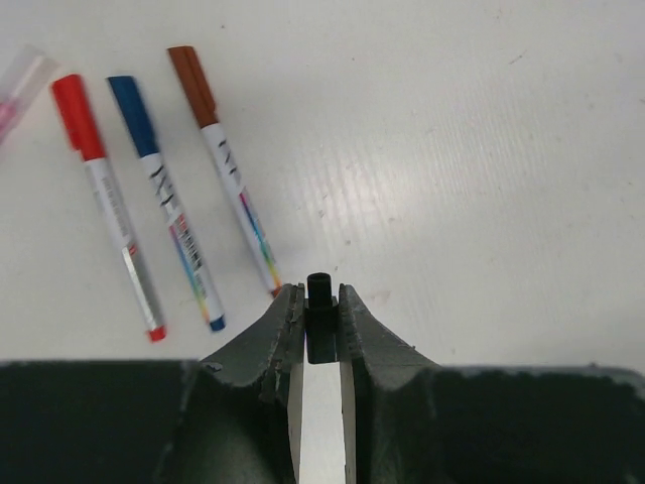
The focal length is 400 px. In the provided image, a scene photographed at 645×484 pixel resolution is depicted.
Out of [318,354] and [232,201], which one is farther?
[232,201]

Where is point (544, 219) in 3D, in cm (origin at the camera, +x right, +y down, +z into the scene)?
(13.8, -1.7, 24.4)

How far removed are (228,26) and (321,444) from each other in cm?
24.6

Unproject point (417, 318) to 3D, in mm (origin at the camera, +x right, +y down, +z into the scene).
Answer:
(58, 44, 242)

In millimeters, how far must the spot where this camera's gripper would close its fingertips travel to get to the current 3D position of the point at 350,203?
89

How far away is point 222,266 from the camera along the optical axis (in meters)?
0.220

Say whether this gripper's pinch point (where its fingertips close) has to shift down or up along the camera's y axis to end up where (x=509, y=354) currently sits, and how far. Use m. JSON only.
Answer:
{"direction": "down", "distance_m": 0.052}

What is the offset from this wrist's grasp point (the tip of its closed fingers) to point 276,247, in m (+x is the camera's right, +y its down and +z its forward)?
(-0.026, -0.017, 0.074)

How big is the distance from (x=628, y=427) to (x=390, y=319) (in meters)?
0.212

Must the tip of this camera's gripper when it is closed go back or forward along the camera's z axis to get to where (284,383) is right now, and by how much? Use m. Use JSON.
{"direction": "back", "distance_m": 0.079}

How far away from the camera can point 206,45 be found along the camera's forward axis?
0.203 metres

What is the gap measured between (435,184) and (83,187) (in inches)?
7.61

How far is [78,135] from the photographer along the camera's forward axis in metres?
0.192

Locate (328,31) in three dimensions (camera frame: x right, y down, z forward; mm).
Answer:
(3, -115, 211)

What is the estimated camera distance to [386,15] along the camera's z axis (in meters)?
0.214

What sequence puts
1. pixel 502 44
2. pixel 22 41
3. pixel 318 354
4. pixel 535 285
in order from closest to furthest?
1. pixel 318 354
2. pixel 22 41
3. pixel 502 44
4. pixel 535 285

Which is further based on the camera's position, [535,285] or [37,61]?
[535,285]

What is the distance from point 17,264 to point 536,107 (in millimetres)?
304

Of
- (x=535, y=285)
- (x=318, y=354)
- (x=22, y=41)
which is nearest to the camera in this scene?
(x=318, y=354)

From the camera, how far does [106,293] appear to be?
214mm

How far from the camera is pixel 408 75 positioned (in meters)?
0.220

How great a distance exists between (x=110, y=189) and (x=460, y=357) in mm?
225

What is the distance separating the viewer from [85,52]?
0.642ft

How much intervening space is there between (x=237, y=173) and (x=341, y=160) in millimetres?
58

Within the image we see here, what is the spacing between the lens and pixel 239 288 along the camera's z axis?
0.734ft

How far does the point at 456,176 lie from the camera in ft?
0.762
